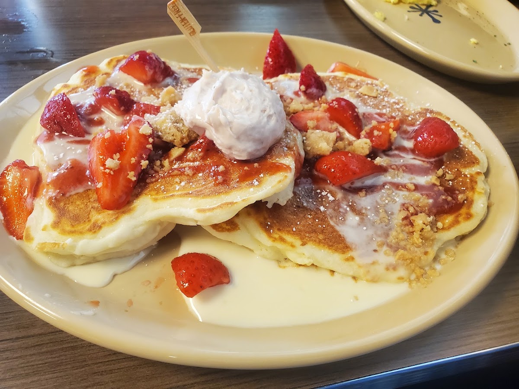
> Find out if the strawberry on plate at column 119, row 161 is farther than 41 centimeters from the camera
No.
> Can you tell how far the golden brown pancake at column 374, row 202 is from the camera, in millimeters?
230
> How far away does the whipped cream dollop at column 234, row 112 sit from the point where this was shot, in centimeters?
21.4
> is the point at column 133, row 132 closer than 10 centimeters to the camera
No.
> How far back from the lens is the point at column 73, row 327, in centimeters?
18.8
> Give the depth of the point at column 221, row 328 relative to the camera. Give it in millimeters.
202
